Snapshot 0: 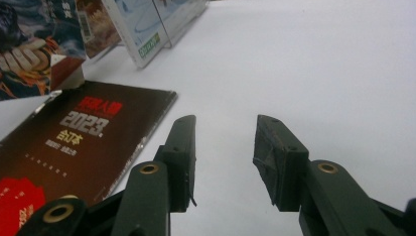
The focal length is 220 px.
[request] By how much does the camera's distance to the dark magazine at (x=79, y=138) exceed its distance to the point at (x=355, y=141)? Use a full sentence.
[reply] The range offset of the dark magazine at (x=79, y=138) beyond the point at (x=355, y=141) is 81 mm.
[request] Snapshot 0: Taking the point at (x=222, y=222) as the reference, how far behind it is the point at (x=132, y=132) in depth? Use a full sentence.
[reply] The range offset of the point at (x=132, y=132) beyond the point at (x=222, y=222) is 77 mm.
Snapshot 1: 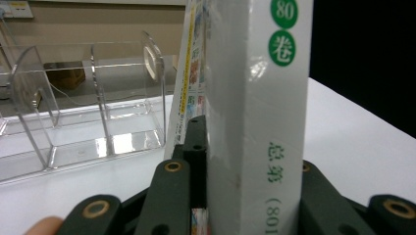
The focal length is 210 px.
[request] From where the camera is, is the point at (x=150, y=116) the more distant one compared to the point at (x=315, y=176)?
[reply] Yes.
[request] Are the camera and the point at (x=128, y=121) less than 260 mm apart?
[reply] No.
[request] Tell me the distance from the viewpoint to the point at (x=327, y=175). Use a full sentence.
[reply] The depth of the point at (x=327, y=175) is 316 mm.
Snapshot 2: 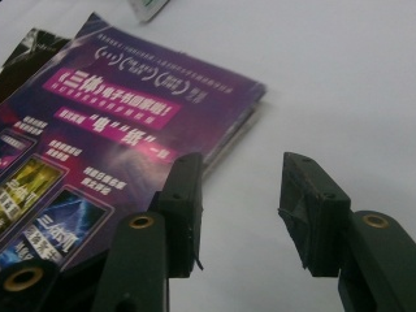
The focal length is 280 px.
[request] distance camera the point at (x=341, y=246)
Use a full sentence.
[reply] By my estimate, the point at (x=341, y=246) is 72 mm from the camera.
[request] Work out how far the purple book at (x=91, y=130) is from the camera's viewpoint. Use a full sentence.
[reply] The purple book at (x=91, y=130) appears at a camera distance of 191 mm.
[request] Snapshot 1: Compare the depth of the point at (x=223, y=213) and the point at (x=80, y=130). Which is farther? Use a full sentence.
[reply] Comparing how far the point at (x=223, y=213) and the point at (x=80, y=130) are from the camera, the farther is the point at (x=80, y=130).
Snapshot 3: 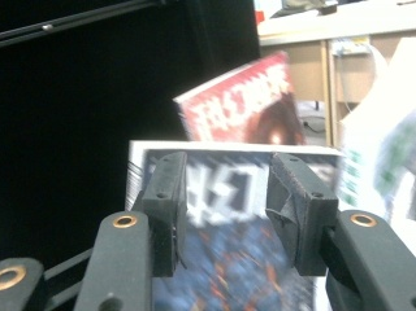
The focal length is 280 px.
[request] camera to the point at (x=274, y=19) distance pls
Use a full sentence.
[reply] Relative to the camera, the point at (x=274, y=19) sits at a depth of 1785 mm.
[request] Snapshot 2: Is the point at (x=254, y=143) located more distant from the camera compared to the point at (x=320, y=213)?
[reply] Yes.
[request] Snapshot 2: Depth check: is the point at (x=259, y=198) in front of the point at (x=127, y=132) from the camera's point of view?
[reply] Yes.
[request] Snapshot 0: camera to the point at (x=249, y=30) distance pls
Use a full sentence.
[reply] The scene depth at the point at (x=249, y=30) is 309 mm.
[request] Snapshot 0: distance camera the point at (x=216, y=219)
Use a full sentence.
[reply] Relative to the camera, the point at (x=216, y=219) sits at a depth of 158 mm.
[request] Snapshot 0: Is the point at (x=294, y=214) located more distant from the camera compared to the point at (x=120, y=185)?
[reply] No.
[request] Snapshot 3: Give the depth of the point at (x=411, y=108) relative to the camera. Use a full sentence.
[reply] In camera coordinates, the point at (x=411, y=108) has a depth of 185 mm.
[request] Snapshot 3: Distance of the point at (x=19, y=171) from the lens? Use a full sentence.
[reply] Along the camera's viewing axis, the point at (x=19, y=171) is 1038 mm out.
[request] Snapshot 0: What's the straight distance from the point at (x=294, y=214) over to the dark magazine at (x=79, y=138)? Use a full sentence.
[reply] The point at (x=294, y=214) and the dark magazine at (x=79, y=138) sit about 234 mm from each other.
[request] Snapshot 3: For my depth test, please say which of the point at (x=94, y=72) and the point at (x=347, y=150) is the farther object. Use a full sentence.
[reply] Between the point at (x=94, y=72) and the point at (x=347, y=150), the object deeper in the scene is the point at (x=94, y=72).
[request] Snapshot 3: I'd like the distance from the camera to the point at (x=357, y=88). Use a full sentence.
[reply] From the lens, the point at (x=357, y=88) is about 1477 mm away.
